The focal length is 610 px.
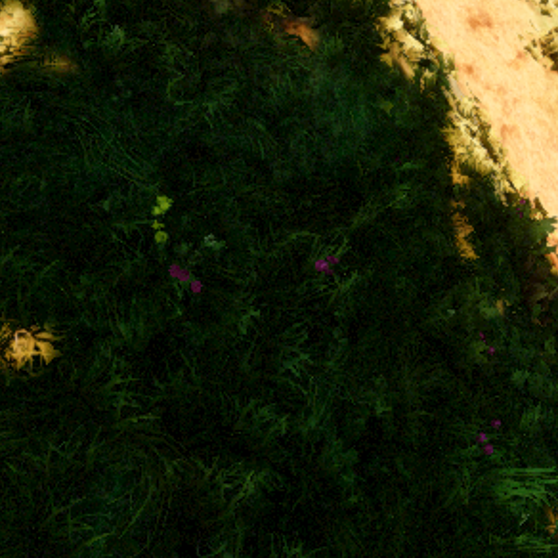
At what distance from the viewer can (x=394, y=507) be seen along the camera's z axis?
2683mm

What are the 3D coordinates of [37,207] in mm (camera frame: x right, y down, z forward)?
(-924, -282, 2310)

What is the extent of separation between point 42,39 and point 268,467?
6.44 ft

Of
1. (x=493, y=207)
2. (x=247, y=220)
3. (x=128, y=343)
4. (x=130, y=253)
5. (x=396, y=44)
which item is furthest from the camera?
(x=493, y=207)

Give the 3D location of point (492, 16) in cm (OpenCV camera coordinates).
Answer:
(271, -337, 750)

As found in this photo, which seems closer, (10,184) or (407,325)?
(10,184)

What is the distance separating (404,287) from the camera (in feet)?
10.5

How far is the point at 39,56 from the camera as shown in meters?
2.46

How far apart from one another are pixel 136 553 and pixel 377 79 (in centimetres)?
276

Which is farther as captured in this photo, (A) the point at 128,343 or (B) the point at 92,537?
(A) the point at 128,343

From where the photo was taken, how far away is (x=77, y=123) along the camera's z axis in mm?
2429

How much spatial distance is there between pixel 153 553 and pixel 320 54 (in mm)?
2374

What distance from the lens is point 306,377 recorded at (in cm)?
258

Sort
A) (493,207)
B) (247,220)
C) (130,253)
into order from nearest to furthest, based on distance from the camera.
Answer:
(130,253)
(247,220)
(493,207)

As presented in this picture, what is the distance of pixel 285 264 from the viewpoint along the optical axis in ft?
9.00

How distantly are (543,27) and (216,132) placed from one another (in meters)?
7.05

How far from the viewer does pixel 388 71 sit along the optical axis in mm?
3686

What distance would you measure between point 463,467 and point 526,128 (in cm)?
516

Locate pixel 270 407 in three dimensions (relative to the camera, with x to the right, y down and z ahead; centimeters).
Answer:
(-3, 49, 243)

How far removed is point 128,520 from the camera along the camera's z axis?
2.13 meters

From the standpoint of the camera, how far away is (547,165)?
6.77 m

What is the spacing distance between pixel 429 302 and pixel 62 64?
221 cm
